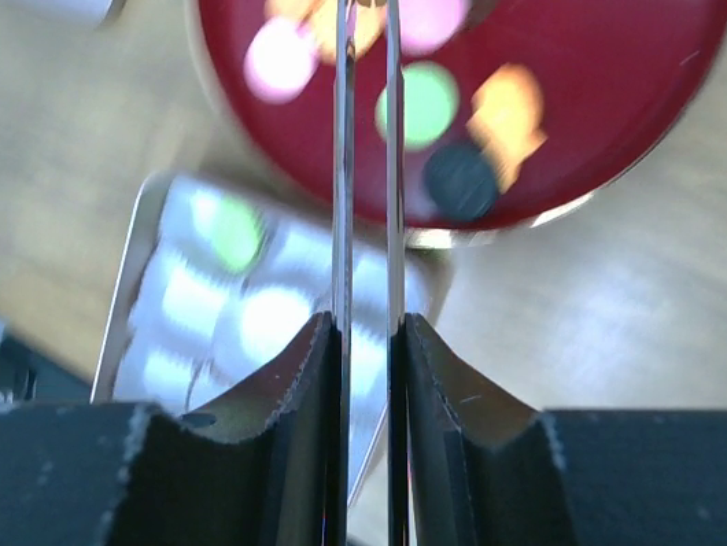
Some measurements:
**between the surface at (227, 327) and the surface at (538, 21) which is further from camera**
The surface at (227, 327) is the more distant one.

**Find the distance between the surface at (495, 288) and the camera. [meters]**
Estimated at 0.327 m.

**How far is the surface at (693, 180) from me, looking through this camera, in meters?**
Around 0.287 m.

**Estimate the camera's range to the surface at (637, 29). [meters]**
The surface at (637, 29) sits about 0.279 m away.

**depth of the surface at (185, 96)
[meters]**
The surface at (185, 96) sits about 0.358 m away.

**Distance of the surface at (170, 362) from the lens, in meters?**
About 0.374 m.

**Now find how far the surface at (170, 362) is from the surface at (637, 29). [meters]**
Just about 0.353 m.

